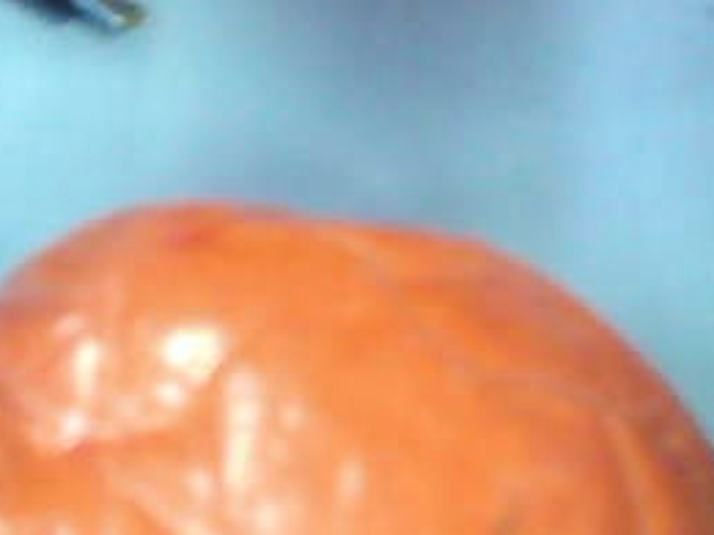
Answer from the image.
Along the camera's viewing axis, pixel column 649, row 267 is 0.15 m out.
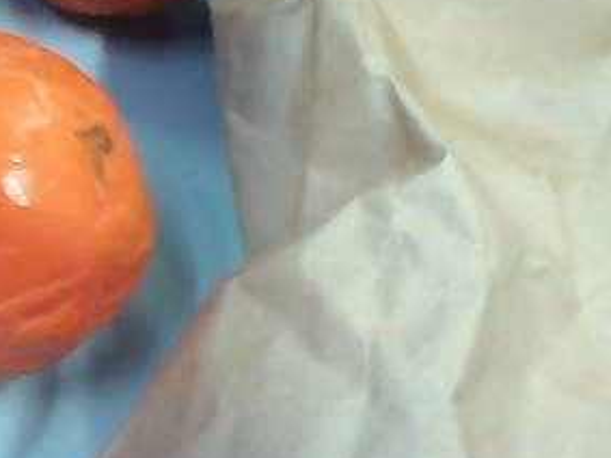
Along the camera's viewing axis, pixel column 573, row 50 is 0.25 m out.
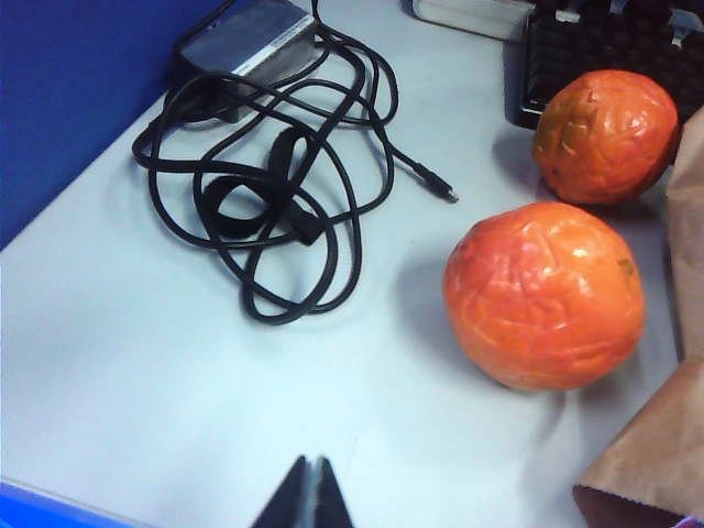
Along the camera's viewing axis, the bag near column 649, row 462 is 0.16 m out.
